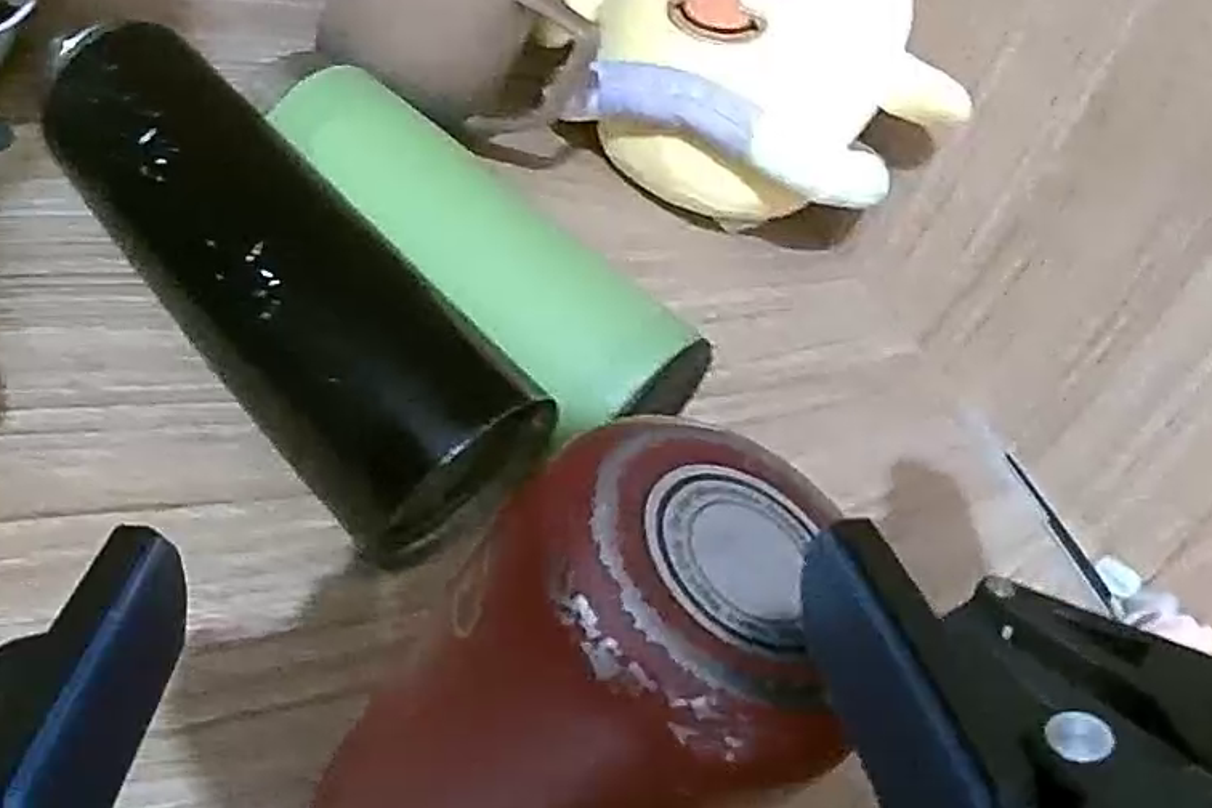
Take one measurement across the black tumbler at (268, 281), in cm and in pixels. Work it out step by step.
Actual span: about 5.8 cm
Opposite edges: (195, 340), (355, 212)
Span in pixels = sqrt((355 - 195)^2 + (340 - 212)^2) = 205 px
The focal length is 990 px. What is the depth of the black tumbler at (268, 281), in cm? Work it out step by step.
Distance from the camera = focal length * actual span / span in pixels = 990 * 5.8 / 205 = 28.0 cm
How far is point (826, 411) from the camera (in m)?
0.41
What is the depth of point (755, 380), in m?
0.41
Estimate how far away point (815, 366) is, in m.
0.44
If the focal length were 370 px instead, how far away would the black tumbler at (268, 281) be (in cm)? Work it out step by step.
Distance from the camera = focal length * actual span / span in pixels = 370 * 5.8 / 205 = 10.5 cm
